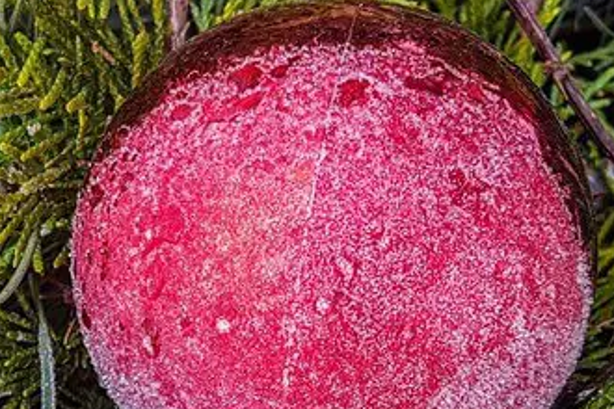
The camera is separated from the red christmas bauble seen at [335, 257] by 8 inches.
